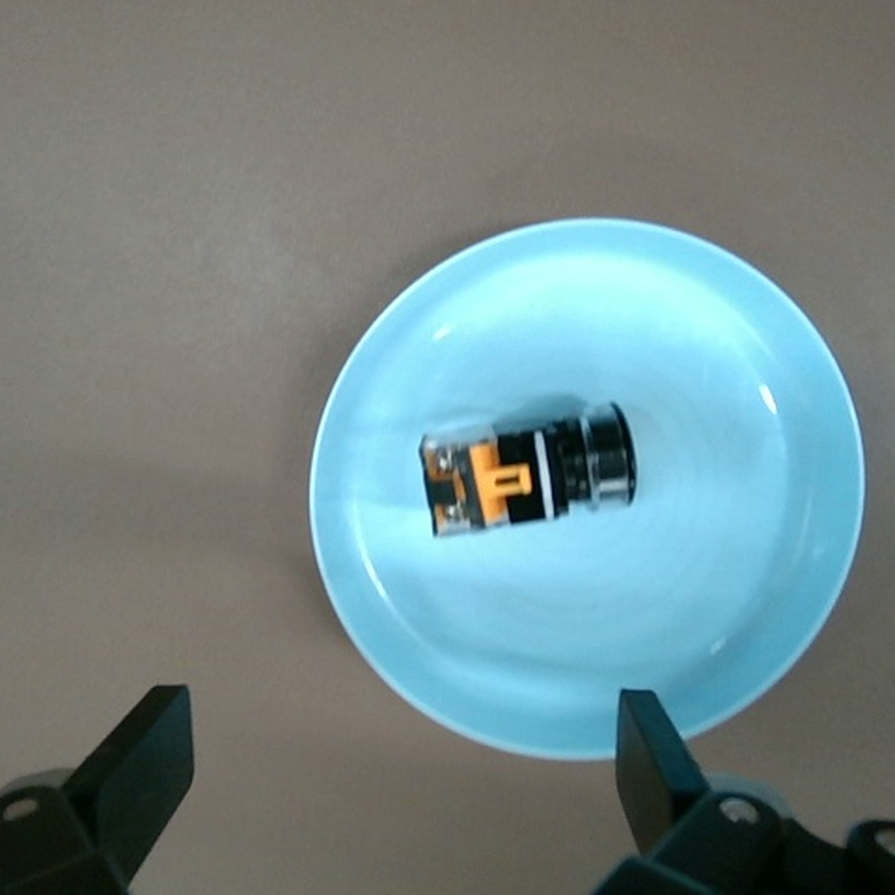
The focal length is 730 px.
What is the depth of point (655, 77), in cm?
23.9
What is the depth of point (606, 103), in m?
0.240
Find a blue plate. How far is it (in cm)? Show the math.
Position in the image: (690, 595)
Opposite edges: (318, 554), (855, 419)
Span in pixels = sqrt((855 - 318)^2 + (554 - 419)^2) = 554 px
Real span: about 18.5 cm
Depth = focal length * real span / span in pixels = 730 * 18.5 / 554 = 24.4 cm
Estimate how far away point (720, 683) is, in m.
0.260
